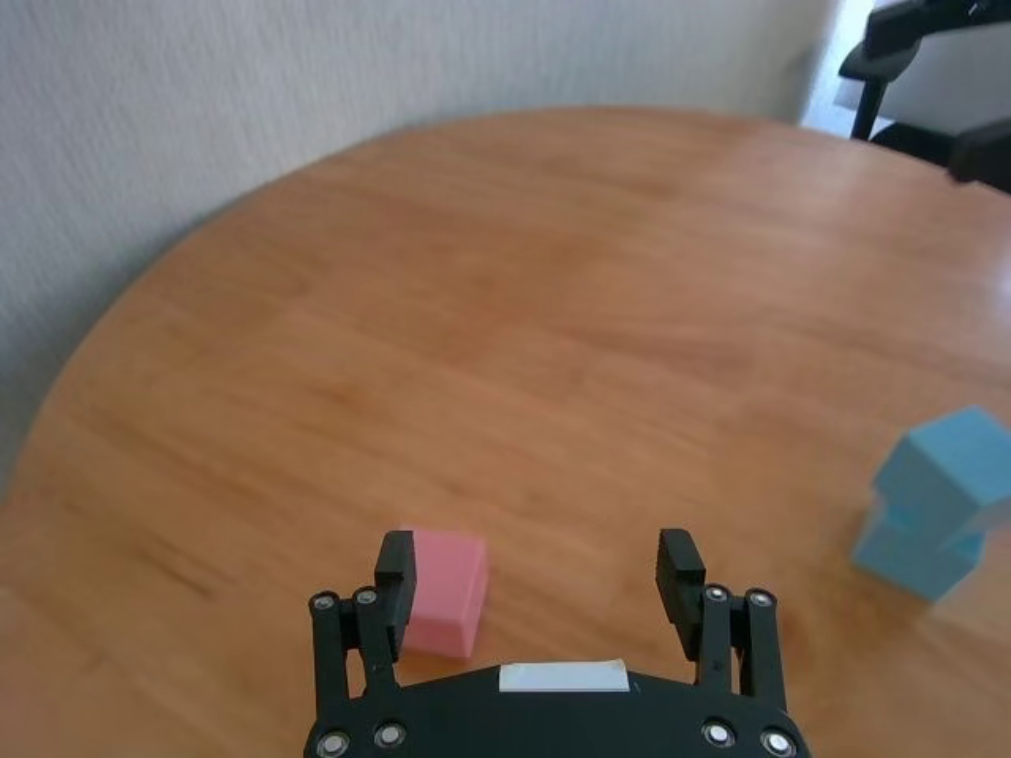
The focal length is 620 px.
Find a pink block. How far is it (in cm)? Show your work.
Pixel: (451, 559)
Endpoints: (442, 654), (451, 533)
Span in the image = √((451 - 442)² + (654 - 533)²) = 121 px
Physical span ≈ 4.1 cm
Distance = focal length · physical span / span in the image = 620 · 4.1 / 121 = 21.0 cm
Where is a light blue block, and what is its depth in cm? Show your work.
Pixel: (942, 482)
Endpoints: (927, 424), (971, 532)
Span in the image = √((971 - 927)² + (532 - 424)²) = 117 px
Physical span ≈ 3.5 cm
Distance = focal length · physical span / span in the image = 620 · 3.5 / 117 = 18.5 cm
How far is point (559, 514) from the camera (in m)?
0.25
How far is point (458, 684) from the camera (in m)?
0.11
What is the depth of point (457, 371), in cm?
30.9
